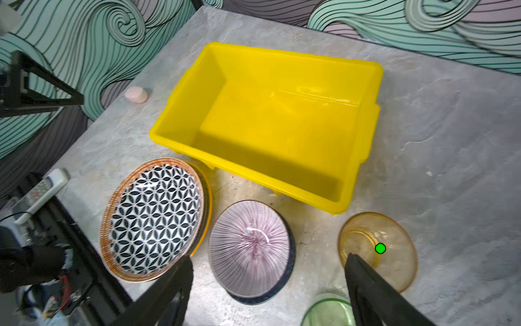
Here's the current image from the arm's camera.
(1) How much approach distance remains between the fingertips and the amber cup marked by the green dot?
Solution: Approx. 134mm.
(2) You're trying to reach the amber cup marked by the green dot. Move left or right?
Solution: Right.
